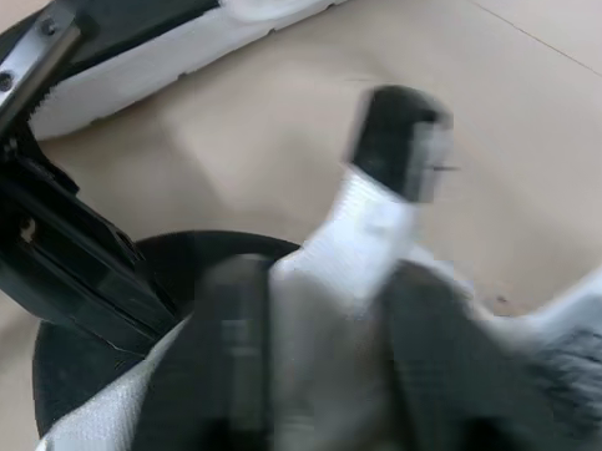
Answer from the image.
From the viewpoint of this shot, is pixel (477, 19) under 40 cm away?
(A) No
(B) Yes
(B)
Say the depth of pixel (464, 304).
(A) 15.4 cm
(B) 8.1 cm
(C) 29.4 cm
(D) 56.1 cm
(B)
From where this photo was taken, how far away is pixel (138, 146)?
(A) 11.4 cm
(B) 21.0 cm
(B)
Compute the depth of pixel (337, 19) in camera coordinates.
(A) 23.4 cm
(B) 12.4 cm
(A)
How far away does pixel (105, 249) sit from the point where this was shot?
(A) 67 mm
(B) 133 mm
(B)
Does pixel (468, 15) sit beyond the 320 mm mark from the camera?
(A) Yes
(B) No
(B)
